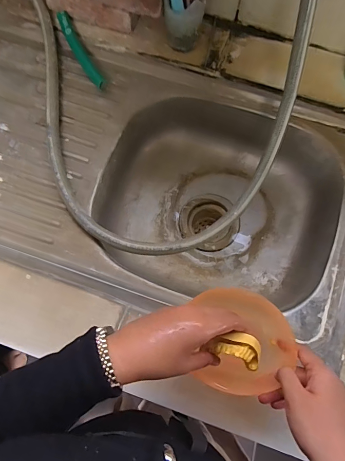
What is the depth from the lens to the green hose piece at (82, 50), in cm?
54.9
